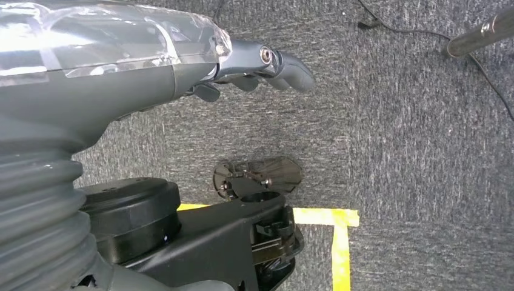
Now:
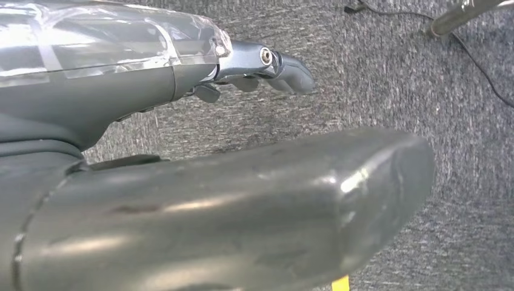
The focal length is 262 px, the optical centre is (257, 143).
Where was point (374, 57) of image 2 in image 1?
[387, 74]
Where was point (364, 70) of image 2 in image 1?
[375, 87]
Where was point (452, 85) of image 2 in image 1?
[466, 107]
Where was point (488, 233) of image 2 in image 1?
[497, 260]
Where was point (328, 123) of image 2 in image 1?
[336, 139]
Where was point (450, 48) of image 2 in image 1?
[465, 69]
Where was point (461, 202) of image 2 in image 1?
[471, 227]
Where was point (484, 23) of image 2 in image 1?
[503, 45]
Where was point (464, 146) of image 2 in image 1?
[476, 169]
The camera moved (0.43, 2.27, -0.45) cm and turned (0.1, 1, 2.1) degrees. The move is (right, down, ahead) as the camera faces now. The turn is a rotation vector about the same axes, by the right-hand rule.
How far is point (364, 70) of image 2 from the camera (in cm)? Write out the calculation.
Match in image 1: (375, 87)
Lens distortion: small
With the camera's turn undone = (375, 87) rotated by (-0.1, -1, -2.1) degrees = (367, 84)
Shift in y = 84 - 70 = 14 px
Pixels from centre = 84 - 143 = -59 px
Depth = (focal length × move down - pixels from centre × move ahead) / shift = (262 × 2.27 - (-59) × (-0.45)) / 14 = (594.74 - 26.55) / 14 = 568.19 / 14 = 40.6 cm
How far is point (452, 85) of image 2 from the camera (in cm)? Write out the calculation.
Match in image 1: (466, 107)
Lens distortion: small
With the camera's turn undone = (466, 107) rotated by (-0.1, -1, -2.1) degrees = (457, 101)
Shift in y = 101 - 85 = 16 px
Pixels from centre = 101 - 143 = -42 px
Depth = (focal length × move down - pixels from centre × move ahead) / shift = (262 × 2.27 - (-42) × (-0.45)) / 16 = (594.74 - 18.9) / 16 = 575.84 / 16 = 36.0 cm
